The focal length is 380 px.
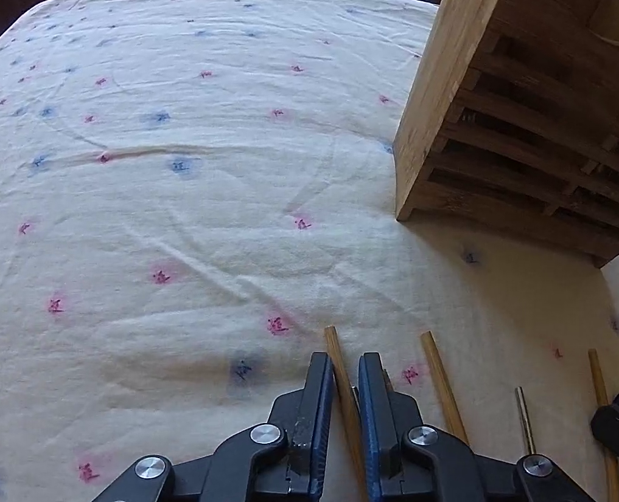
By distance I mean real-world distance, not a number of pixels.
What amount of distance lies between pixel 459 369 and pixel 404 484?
0.08 metres

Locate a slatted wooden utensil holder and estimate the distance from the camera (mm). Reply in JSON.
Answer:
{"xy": [560, 115], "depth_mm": 109}

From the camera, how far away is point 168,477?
6.2 cm

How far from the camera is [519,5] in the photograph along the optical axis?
81 mm

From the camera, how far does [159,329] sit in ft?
0.41

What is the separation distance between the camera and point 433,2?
93.2cm

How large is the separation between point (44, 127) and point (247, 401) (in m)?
0.19

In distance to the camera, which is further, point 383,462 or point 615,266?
point 615,266

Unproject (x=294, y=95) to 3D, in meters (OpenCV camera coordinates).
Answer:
(-0.010, -0.091, 0.208)

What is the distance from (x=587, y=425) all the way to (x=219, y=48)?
0.31 metres

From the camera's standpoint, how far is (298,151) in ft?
0.60

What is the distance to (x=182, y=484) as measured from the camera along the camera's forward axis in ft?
0.21

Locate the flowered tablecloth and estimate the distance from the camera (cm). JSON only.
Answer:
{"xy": [146, 188], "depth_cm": 15.6}

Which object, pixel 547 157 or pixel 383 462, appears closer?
pixel 383 462

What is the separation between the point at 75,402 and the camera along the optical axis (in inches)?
4.05

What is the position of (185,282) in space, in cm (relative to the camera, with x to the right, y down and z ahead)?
(-4.6, 1.1, 13.5)

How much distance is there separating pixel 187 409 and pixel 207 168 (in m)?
0.11

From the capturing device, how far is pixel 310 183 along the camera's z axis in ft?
0.56

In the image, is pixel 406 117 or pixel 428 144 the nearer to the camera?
pixel 428 144
